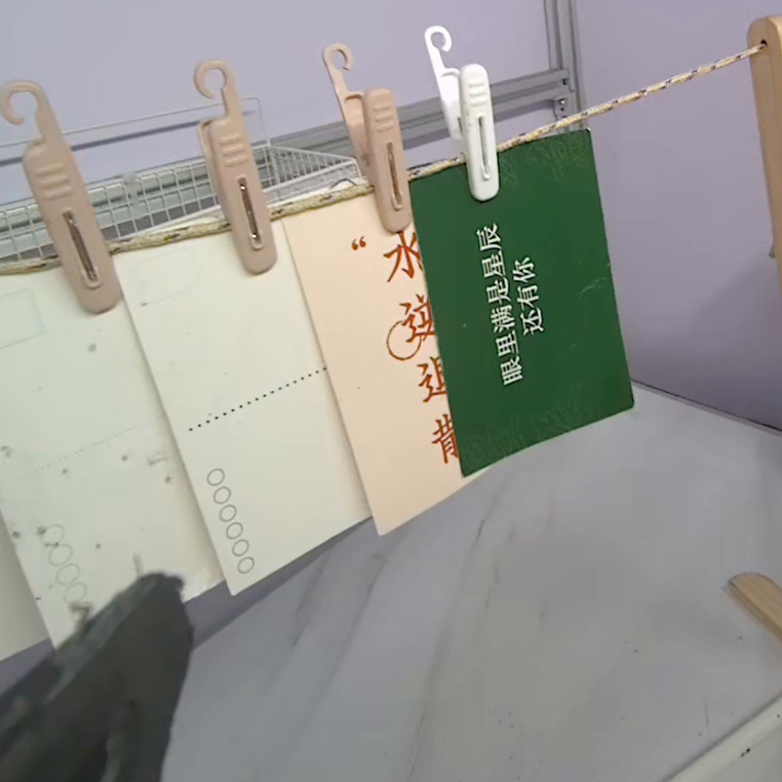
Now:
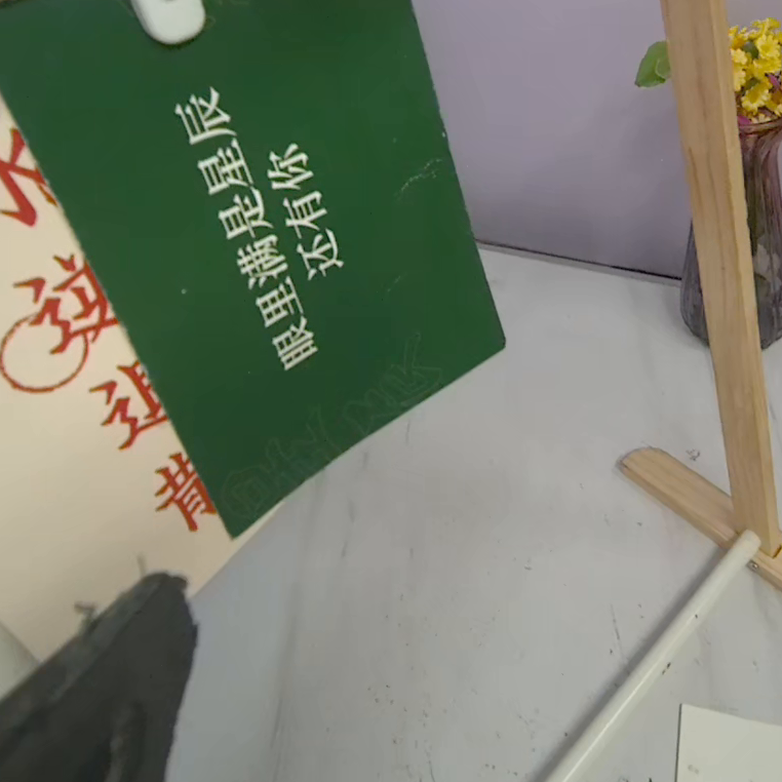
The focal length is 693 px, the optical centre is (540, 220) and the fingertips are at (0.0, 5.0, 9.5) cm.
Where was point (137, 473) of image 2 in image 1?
[427, 418]
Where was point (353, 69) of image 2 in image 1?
[563, 221]
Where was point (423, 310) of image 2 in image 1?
[584, 369]
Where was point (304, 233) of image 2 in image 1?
[525, 307]
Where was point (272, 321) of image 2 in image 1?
[502, 353]
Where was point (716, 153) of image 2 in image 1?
out of view
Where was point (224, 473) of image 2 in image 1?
[465, 434]
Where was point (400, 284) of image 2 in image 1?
[573, 349]
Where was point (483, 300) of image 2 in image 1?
[621, 373]
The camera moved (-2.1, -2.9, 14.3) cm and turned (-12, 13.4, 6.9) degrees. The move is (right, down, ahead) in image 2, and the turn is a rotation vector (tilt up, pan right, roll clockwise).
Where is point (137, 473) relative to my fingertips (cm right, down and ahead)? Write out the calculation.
Same point in image 1: (427, 418)
Lens distortion: small
Without the rotation = (427, 418) rotated by (12, -13.4, -6.9) degrees = (276, 297)
Disparity in y = 297 − 473 = -176 px
Pixels from centre = 297 − 220 = 77 px
Depth = (focal length × move down − pixels from centre × move ahead) ÷ disparity = (693 × (-2.9) − 77 × 14.3) ÷ (-176) = (-2009.7 − 1101.1) ÷ (-176) = -3110.8 ÷ (-176) = 17.7 cm
Right of the camera ≈ -10.3 cm
Down from the camera ≈ 6.1 cm
From the fingertips = (right, down, depth) − fingertips = (-10.3, 6.1, 17.7) − (0.0, 5.0, 9.5) = (-10.3, 1.1, 8.2) cm
Would the fingertips close on that exact spot? no
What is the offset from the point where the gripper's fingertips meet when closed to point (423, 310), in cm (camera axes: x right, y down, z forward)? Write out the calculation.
Same point in image 1: (584, 369)
Lens distortion: small, but non-square pixels can throw off triangulation
Depth ≈ 22.3 cm
Right of the camera ≈ -3.8 cm
Down from the camera ≈ 2.7 cm
From the fingertips = (right, down, depth) − fingertips = (-3.8, 2.7, 22.3) − (0.0, 5.0, 9.5) = (-3.8, -2.3, 12.8) cm
Would the fingertips close on that exact spot? no
